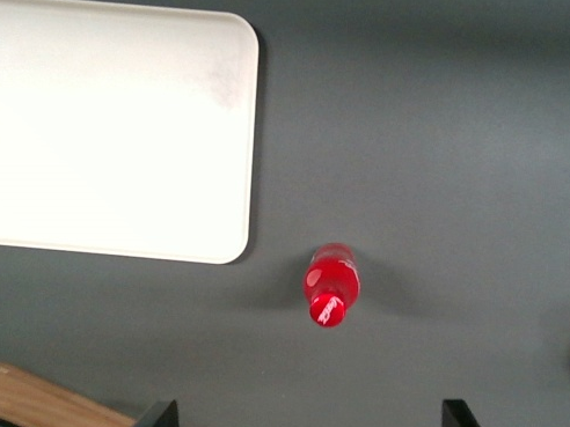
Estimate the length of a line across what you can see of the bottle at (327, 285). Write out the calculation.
True size ≈ 5.1 cm
Endpoints: (304, 291), (359, 278)
Size in pixels = √((359 - 304)² + (291 - 278)²) = 57 px
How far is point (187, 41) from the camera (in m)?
0.474
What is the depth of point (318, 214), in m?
0.504
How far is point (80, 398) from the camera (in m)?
0.536
